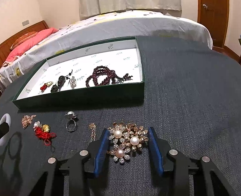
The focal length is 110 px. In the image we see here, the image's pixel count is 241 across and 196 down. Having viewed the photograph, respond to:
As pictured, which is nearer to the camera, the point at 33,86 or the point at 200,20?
the point at 33,86

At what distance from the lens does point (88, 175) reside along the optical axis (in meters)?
0.061

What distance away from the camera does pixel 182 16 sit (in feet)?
4.366

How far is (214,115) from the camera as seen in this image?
12.0cm

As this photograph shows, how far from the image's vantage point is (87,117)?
0.161 meters

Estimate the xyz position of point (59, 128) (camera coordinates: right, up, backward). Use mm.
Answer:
(-99, -47, -156)

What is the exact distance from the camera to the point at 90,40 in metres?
0.503

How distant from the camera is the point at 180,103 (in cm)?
14.8

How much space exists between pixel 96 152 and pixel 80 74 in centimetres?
21.4

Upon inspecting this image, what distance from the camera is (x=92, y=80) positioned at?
22.2 centimetres

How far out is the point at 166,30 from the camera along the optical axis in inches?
16.92

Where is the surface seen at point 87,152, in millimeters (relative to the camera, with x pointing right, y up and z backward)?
(-26, -41, -76)

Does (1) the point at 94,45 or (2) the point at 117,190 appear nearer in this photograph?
(2) the point at 117,190

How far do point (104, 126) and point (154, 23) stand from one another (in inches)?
19.94

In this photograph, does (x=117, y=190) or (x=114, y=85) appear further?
(x=114, y=85)

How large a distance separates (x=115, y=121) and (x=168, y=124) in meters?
0.071

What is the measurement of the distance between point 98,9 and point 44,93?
6.158 feet
